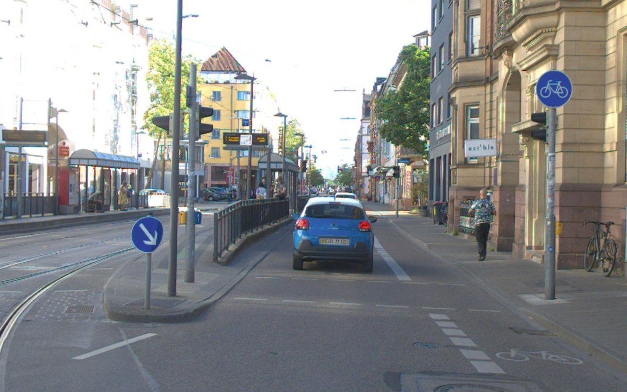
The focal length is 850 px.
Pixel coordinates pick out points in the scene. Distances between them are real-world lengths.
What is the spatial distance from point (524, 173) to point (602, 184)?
4084 millimetres

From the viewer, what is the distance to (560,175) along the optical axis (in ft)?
61.0

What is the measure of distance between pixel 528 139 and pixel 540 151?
410mm

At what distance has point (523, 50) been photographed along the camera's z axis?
72.6ft

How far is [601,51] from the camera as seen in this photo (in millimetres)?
18085

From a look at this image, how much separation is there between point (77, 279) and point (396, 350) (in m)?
7.20

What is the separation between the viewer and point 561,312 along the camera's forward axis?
10.9 m

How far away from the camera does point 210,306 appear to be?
1027 centimetres

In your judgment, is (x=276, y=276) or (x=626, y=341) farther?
(x=276, y=276)

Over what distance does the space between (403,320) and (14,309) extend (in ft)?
14.4

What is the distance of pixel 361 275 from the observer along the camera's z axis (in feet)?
51.5

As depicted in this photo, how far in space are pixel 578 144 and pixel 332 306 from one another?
370 inches

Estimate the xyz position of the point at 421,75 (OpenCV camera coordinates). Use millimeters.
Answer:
(7903, -8436, 61778)

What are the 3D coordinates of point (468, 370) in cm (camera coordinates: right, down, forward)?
(127, 137, 694)

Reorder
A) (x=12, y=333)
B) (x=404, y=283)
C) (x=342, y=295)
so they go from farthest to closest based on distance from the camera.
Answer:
(x=404, y=283)
(x=342, y=295)
(x=12, y=333)

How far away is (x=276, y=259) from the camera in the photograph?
19264mm

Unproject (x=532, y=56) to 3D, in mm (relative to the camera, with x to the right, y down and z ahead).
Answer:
(5226, -3172, 19984)

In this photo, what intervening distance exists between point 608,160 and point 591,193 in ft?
2.60

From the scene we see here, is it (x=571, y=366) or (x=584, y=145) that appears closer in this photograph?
(x=571, y=366)

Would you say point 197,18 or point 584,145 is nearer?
point 584,145

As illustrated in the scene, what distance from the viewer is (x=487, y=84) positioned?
3106 centimetres

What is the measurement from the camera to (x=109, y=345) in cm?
726

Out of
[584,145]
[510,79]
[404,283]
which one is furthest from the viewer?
[510,79]
